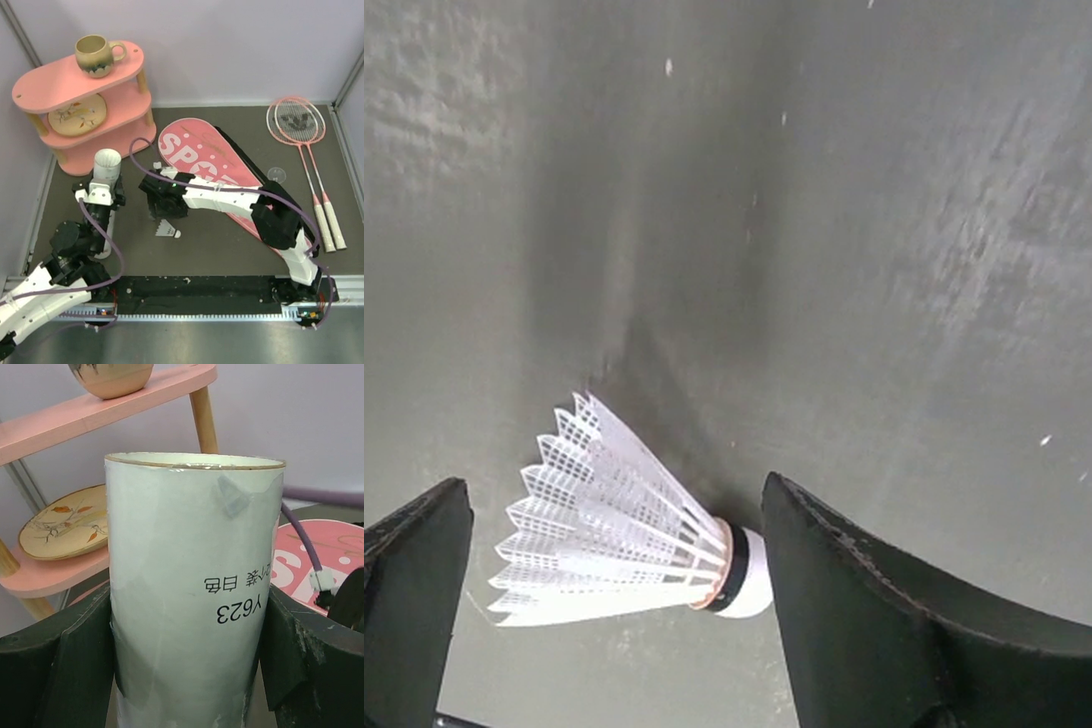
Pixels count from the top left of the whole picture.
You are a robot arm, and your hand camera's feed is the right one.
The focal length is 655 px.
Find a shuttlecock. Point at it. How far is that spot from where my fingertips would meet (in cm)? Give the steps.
Where the fingertips would meet: at (617, 489), depth: about 14.9 cm
Shuttlecock: at (616, 553), depth: about 18.0 cm
Ahead = object depth - fingertip depth = 18.0 - 14.9 = 3.1 cm
Right of the fingertips: about -0.1 cm
Down from the fingertips: about 2.2 cm
Distance = sqrt(ahead^2 + right^2 + down^2) = sqrt(3.1^2 + (-0.1)^2 + 2.2^2) = 3.8 cm
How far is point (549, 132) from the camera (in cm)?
15.8
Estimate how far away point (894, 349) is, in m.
0.168
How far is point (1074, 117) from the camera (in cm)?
13.7
